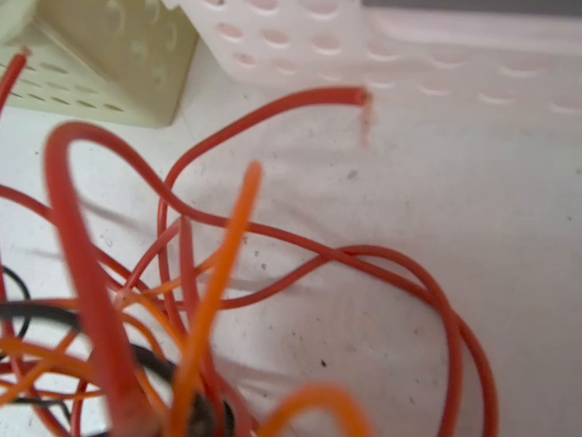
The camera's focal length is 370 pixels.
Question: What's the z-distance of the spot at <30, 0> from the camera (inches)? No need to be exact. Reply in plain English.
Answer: The spot at <30, 0> is at a depth of 3in.

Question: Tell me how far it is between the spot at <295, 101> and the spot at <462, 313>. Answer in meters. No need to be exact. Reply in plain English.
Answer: The spot at <295, 101> and the spot at <462, 313> sit about 0.08m from each other.

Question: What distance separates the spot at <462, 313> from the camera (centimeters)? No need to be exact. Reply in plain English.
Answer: Seen from the camera, the spot at <462, 313> lies at a depth of 12cm.

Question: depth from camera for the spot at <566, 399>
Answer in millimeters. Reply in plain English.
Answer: The spot at <566, 399> has a depth from the camera of 116mm.

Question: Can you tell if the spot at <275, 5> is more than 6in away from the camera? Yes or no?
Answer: no

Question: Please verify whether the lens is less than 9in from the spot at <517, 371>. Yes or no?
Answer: yes

